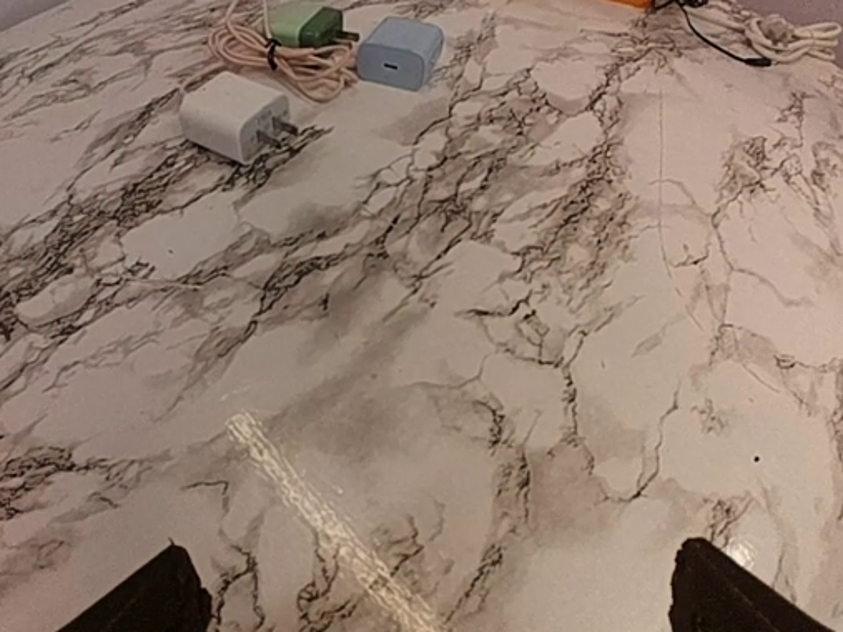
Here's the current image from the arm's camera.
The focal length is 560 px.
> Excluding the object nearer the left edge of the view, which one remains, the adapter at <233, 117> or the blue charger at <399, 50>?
The blue charger
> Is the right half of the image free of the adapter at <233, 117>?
Yes
